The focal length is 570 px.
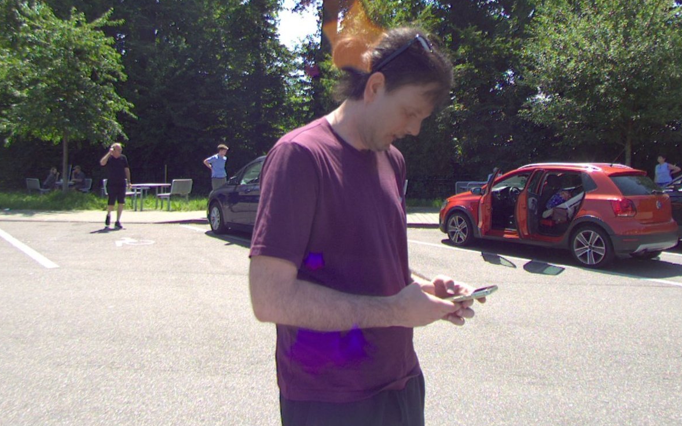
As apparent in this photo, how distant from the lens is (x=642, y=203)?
8.28 m

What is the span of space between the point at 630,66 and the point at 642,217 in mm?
10294

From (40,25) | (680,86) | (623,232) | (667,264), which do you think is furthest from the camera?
(40,25)

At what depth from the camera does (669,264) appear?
8.77 m

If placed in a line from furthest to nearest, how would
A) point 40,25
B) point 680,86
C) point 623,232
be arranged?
point 40,25 > point 680,86 > point 623,232

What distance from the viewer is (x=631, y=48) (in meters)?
17.7

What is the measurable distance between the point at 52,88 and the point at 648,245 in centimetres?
1696

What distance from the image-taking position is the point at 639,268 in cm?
838

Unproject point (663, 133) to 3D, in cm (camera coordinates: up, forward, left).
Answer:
(238, 1792, -977)

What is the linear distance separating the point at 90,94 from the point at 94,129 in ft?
4.09

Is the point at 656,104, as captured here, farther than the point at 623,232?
Yes

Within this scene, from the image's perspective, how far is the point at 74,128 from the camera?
659 inches

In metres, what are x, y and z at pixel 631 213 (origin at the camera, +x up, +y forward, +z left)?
(0.02, 8.27, -4.03)

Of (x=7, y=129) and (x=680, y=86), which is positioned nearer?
(x=680, y=86)

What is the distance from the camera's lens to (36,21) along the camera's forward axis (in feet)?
55.6

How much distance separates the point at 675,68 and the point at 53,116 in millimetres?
18173

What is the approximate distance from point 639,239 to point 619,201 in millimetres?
550

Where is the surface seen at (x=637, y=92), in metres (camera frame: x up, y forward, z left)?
(3.35, 16.67, -8.44)

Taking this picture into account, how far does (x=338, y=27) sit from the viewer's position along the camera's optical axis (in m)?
1.39

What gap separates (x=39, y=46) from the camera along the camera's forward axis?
58.9ft

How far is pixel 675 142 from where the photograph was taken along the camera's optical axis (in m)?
21.4

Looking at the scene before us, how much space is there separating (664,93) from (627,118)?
2.66 metres

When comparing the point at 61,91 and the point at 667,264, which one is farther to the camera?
the point at 61,91
